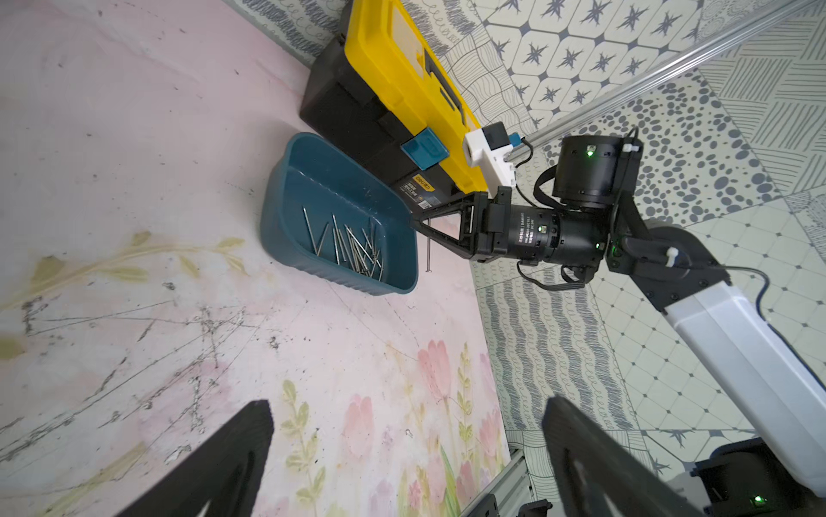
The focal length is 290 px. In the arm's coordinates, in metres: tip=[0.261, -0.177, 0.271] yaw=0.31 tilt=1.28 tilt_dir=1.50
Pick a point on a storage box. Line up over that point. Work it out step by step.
Storage box: pixel (277, 224)
Going straight down, the gripper lands at: (159, 452)
Error right in the image ≈ 0.007 m
Error up in the image ≈ 0.184 m
Image right, in the arm's axes = (cos(yaw), sin(yaw)) = (cos(0.31), sin(0.31)) = (0.952, 0.305)
Image up, in the arm's axes = (-sin(yaw), cos(yaw)) = (-0.305, 0.952)
Move = error right × image right + error up × image up = 0.007 × (0.952, 0.305) + 0.184 × (-0.305, 0.952) = (-0.049, 0.177) m
Target = tip + move = (0.261, -0.177) + (-0.049, 0.177) = (0.212, 0.000) m
Length of the move = √((-0.049)² + 0.177²) = 0.184 m
Lined up before the move (within 0.02 m)? 0.184 ≥ 0.02, so no
